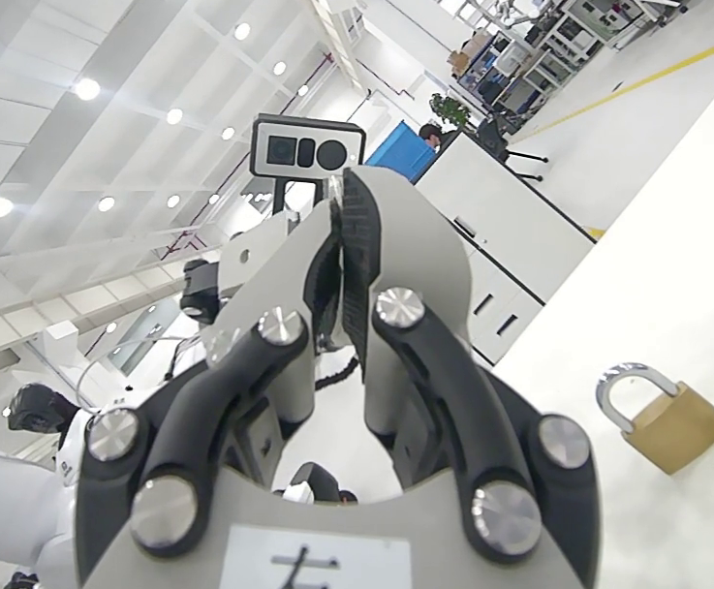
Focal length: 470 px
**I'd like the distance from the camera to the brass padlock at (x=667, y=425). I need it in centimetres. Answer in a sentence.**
Measured from the camera, the brass padlock at (x=667, y=425) is 26.7 centimetres away.

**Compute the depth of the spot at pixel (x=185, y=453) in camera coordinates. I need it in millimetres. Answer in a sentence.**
The spot at pixel (x=185, y=453) is at a depth of 71 millimetres.

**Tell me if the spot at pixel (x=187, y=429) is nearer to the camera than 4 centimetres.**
No.

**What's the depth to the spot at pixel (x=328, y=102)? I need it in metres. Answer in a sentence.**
Relative to the camera, the spot at pixel (x=328, y=102) sits at a depth of 6.852 metres.

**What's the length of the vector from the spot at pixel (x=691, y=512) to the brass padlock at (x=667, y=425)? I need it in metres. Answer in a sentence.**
The 3D distance between the spot at pixel (x=691, y=512) and the brass padlock at (x=667, y=425) comes to 0.041 metres.

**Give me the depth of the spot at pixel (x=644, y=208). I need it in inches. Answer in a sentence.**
The spot at pixel (x=644, y=208) lies at roughly 19.0 inches from the camera.

